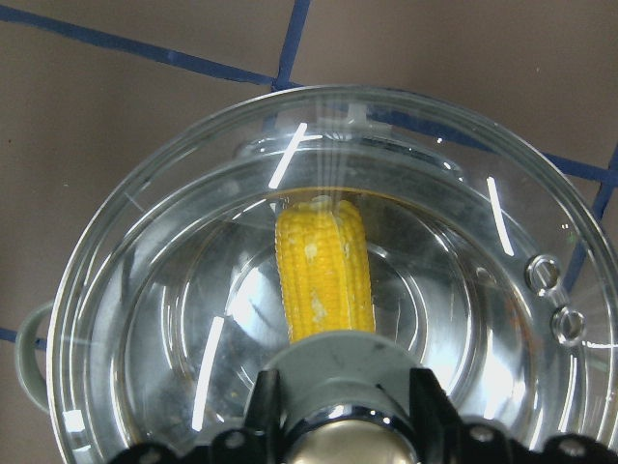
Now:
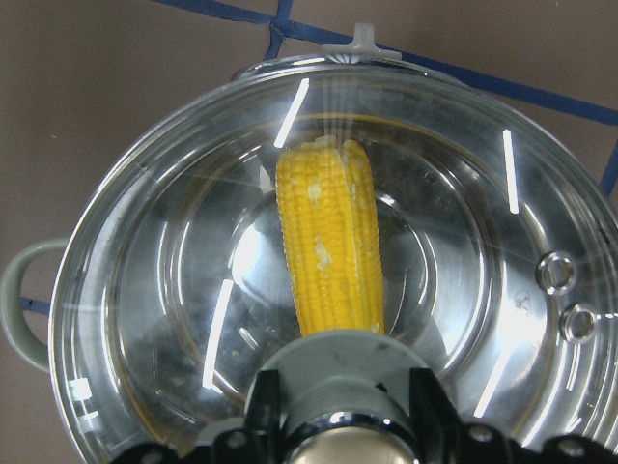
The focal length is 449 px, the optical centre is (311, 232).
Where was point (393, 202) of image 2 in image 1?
[385, 255]
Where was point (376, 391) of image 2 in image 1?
moved
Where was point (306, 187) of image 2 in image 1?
[303, 246]
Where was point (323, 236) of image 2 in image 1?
[318, 291]
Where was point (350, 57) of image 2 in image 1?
[343, 135]
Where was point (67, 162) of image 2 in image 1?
[77, 210]
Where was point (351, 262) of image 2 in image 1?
[344, 315]
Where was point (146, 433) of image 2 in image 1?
out of view
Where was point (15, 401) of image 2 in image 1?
[19, 437]
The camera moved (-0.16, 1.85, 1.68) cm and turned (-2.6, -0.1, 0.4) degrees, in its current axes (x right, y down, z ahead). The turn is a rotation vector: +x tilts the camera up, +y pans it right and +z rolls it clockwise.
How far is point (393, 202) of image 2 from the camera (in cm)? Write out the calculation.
Match in image 1: (385, 255)
Lens distortion: small
With the camera's turn undone = (385, 255) rotated by (2.6, 0.1, -0.4) degrees = (386, 234)
Disparity in y = 234 - 202 = 32 px
Pixels from centre = 234 - 232 = 2 px
Depth = (focal length · move down - pixels from centre · move ahead) / disparity = (449 · 1.85 - 2 · 1.68) / 32 = (830.65 - 3.36) / 32 = 827.29 / 32 = 25.9 cm
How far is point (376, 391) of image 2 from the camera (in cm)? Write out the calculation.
Match in image 1: it moved, so can't triangulate
Estimated depth ≈ 14.5 cm
